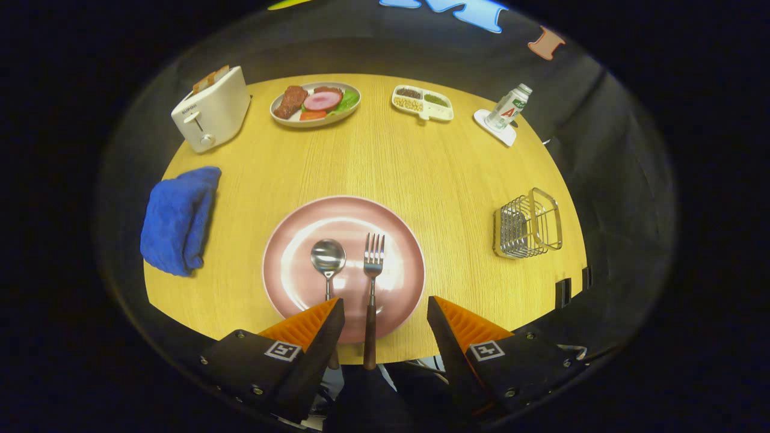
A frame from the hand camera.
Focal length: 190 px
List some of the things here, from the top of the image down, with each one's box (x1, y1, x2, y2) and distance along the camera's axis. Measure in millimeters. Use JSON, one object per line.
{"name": "white divided tray", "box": [392, 85, 454, 121], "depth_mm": 390}
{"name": "pink ham slice", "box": [304, 91, 342, 111], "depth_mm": 309}
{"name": "white coaster", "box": [473, 109, 517, 147], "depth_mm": 442}
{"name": "metal wire basket", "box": [493, 188, 562, 259], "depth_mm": 313}
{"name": "pink plate", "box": [262, 196, 425, 343], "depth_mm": 207}
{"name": "silver spoon", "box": [310, 239, 346, 369], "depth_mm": 221}

